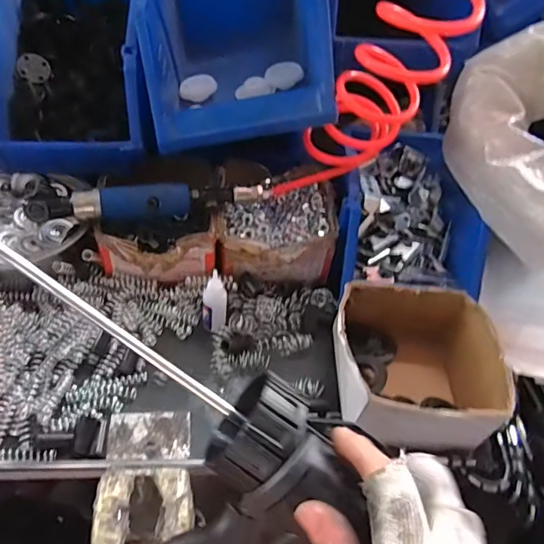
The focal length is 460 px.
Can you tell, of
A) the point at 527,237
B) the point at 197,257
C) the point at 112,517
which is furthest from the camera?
the point at 197,257

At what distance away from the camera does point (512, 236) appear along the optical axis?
1.556 ft

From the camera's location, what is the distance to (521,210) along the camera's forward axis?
45.7 cm

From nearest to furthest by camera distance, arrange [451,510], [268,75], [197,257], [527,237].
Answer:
[451,510] → [527,237] → [197,257] → [268,75]

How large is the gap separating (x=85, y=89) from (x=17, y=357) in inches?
15.41

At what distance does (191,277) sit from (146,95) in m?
0.205

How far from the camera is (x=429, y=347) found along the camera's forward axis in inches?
21.06

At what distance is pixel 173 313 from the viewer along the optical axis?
1.675 ft

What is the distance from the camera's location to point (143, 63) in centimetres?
50.3

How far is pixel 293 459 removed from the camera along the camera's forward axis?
0.242 metres

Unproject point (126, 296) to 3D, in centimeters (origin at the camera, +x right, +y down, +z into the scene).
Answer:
(-16.5, 2.8, 51.2)

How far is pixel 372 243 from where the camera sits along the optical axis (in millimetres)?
568

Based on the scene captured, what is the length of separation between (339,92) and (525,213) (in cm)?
22.3

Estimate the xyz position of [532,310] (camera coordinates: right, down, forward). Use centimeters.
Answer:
(25.7, 3.9, 48.4)

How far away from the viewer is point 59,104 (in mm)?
608

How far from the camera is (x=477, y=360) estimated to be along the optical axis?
0.466m

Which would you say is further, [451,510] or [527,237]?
[527,237]

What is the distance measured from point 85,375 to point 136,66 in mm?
331

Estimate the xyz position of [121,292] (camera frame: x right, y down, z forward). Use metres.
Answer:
(-0.172, 0.024, 0.512)

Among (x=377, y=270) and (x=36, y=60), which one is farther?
(x=36, y=60)

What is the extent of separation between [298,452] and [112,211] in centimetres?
35.4

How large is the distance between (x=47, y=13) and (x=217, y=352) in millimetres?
532

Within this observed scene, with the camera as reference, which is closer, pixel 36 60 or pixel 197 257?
pixel 197 257
